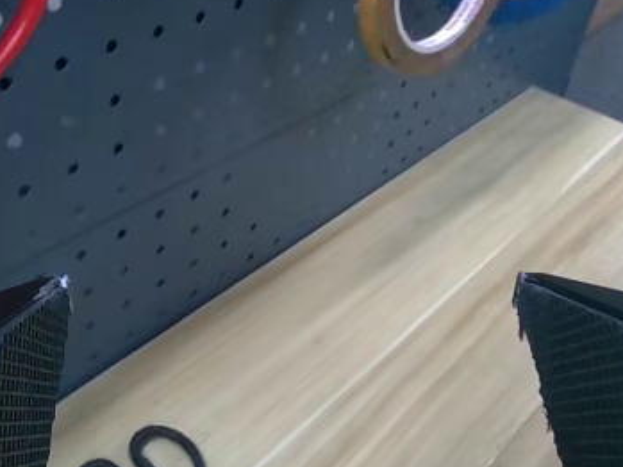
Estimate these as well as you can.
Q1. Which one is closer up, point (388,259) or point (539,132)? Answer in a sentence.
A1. Point (388,259) is closest.

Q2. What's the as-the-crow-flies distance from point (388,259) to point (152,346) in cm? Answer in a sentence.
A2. It's about 16.8 centimetres.

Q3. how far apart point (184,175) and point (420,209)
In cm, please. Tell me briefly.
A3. Straight line: 22.4 centimetres.

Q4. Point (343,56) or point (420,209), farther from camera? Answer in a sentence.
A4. Point (420,209) is further.

